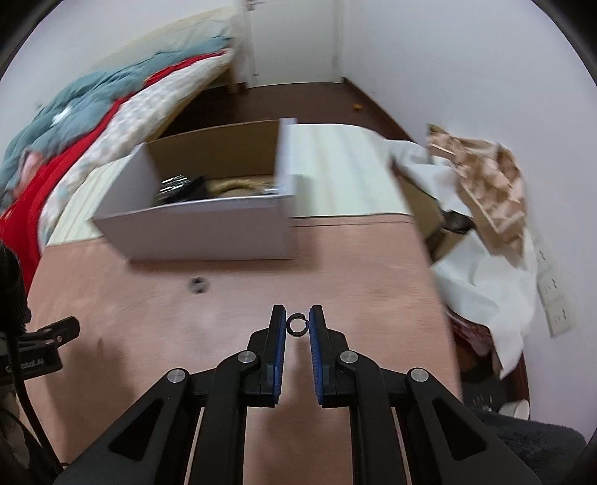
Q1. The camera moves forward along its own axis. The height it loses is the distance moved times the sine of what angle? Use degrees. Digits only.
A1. 54

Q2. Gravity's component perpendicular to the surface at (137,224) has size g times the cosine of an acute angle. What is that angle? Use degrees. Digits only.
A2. 89

